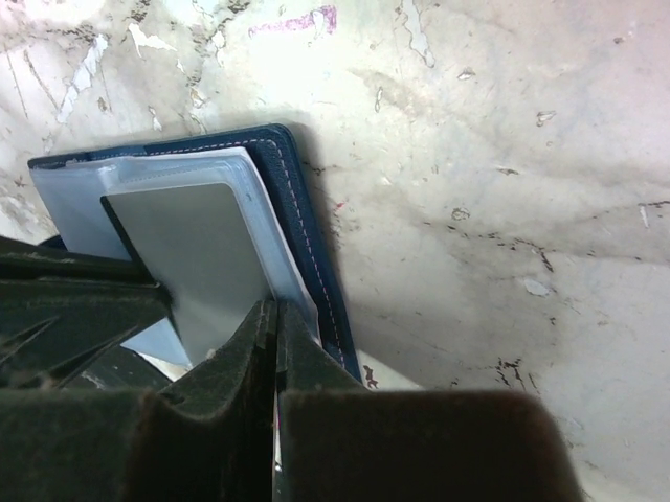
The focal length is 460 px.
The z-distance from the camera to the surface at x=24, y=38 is 170 mm.
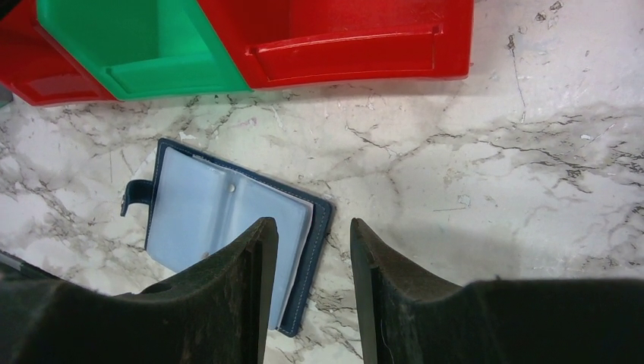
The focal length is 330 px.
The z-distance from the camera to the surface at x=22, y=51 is 278 mm.
